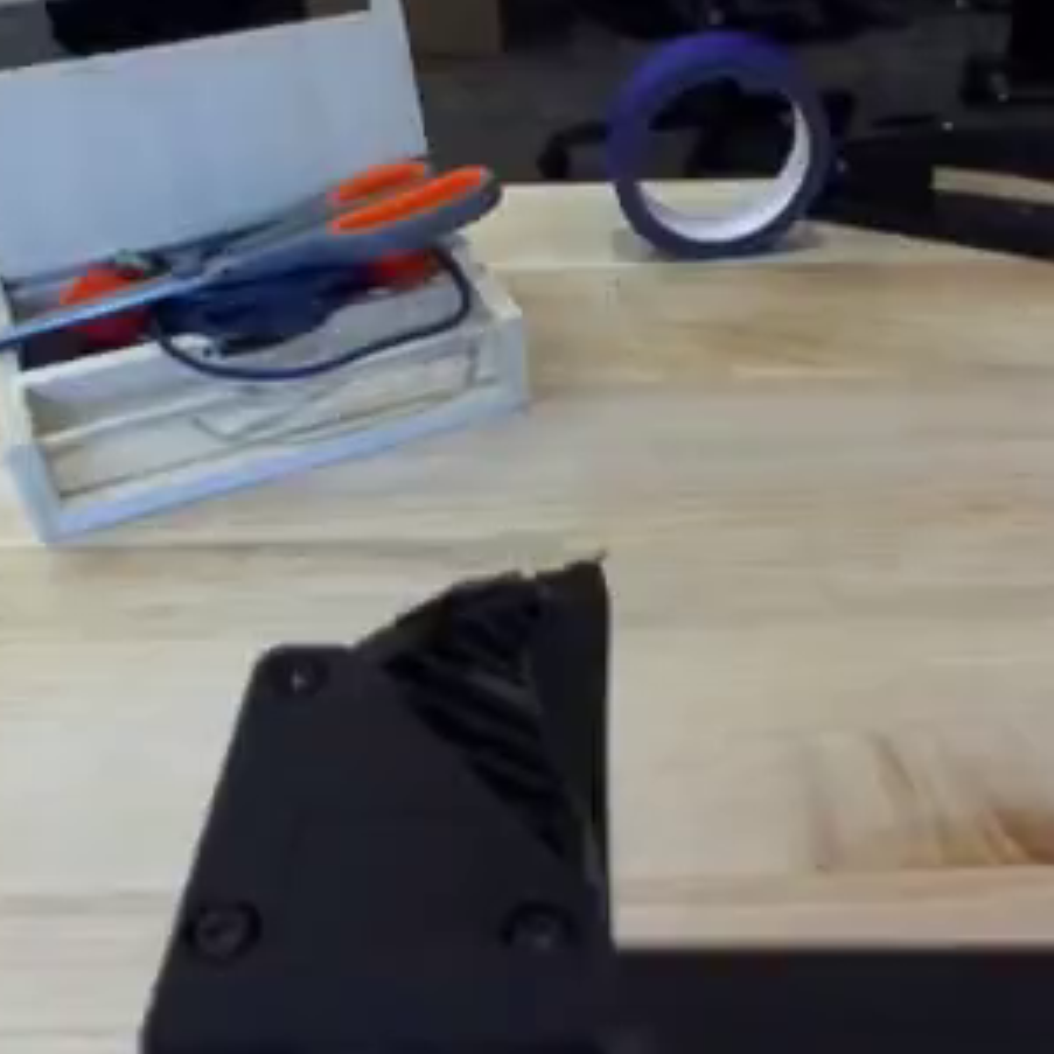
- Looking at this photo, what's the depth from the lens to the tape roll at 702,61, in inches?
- 21 in.
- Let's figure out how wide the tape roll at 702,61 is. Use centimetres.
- 10 cm.
